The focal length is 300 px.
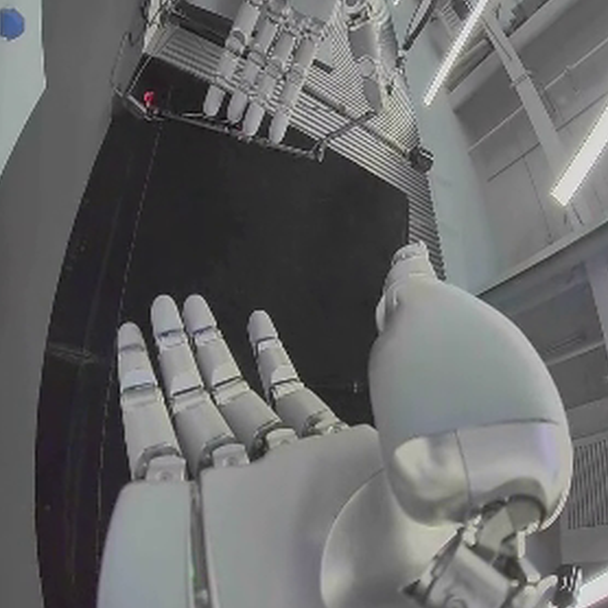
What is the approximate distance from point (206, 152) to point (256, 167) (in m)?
0.188

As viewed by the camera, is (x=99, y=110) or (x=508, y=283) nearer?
(x=99, y=110)

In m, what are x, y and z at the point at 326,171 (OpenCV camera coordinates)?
(0.089, -0.442, 1.178)

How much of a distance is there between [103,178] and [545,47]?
3.815 meters

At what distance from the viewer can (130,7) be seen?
1.318ft

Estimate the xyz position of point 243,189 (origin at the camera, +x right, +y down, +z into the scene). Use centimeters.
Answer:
(-21.3, -31.1, 97.9)

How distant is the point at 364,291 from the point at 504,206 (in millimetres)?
2311

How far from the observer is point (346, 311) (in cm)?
113.1

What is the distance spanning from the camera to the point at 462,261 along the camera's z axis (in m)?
1.984

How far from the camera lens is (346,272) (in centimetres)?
115.8

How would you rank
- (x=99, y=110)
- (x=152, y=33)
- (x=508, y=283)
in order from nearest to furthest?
(x=99, y=110) → (x=152, y=33) → (x=508, y=283)

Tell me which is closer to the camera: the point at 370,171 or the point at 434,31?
the point at 370,171

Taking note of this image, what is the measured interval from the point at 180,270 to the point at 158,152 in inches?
12.29

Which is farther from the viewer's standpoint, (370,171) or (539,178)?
(539,178)

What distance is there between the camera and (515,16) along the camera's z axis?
2.072 m

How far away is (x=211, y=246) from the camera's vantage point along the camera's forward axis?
90.1cm

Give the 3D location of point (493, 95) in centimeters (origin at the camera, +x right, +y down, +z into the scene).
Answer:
(212.1, -189.4, 253.0)

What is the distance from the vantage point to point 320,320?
106.7 centimetres

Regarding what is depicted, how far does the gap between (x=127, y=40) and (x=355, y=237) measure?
3.211 ft

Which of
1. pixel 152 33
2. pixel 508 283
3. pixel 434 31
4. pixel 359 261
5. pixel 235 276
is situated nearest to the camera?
pixel 152 33

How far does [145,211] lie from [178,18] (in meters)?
0.470

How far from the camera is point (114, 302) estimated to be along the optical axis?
0.769 metres

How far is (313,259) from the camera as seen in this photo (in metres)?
1.089
